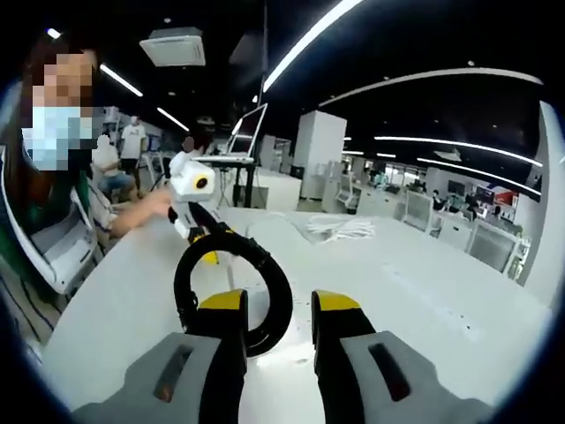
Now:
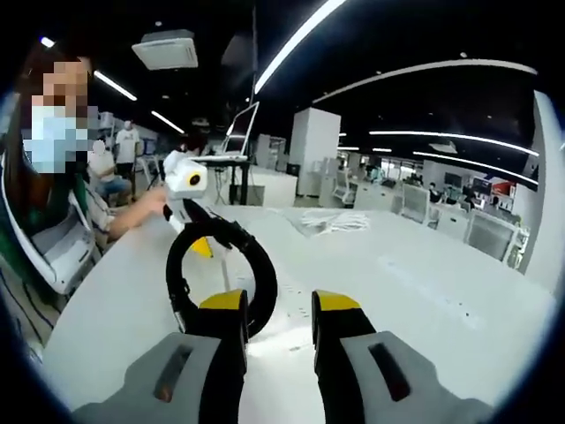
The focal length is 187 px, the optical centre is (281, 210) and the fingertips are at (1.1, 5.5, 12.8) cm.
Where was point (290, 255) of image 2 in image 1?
[295, 260]
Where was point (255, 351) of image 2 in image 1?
[262, 362]
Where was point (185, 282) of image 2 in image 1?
[194, 295]
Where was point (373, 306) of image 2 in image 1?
[378, 314]
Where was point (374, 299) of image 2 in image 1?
[378, 306]
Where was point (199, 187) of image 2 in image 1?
[206, 191]
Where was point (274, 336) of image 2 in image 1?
[282, 348]
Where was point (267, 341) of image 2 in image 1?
[275, 353]
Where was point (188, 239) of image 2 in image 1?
[197, 253]
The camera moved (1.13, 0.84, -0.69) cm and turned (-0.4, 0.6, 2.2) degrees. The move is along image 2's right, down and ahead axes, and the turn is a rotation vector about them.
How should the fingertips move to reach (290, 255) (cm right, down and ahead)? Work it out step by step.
Match in image 1: (295, 260)
Lens distortion: small
Corrected for the turn = (295, 260) rotated by (0.4, -0.6, -2.2) degrees = (295, 258)
Shift in x = 295 - 290 = 5 px, too small to triangulate
Estimated depth ≈ 37.6 cm
Right of the camera ≈ 1.8 cm
Down from the camera ≈ 9.3 cm
From the fingertips = (right, down, depth) - fingertips = (1.8, 9.3, 37.6) - (1.1, 5.5, 12.8) = (0.7, 3.8, 24.8) cm
Would the fingertips close on that exact spot? no
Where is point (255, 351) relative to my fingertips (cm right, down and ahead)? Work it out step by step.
Match in image 1: (262, 362)
Lens distortion: too large to triangulate
Estimated depth ≈ 15.5 cm
Right of the camera ≈ -2.7 cm
Down from the camera ≈ 14.9 cm
From the fingertips = (right, down, depth) - fingertips = (-2.7, 14.9, 15.5) - (1.1, 5.5, 12.8) = (-3.8, 9.4, 2.7) cm
Would the fingertips close on that exact spot? no
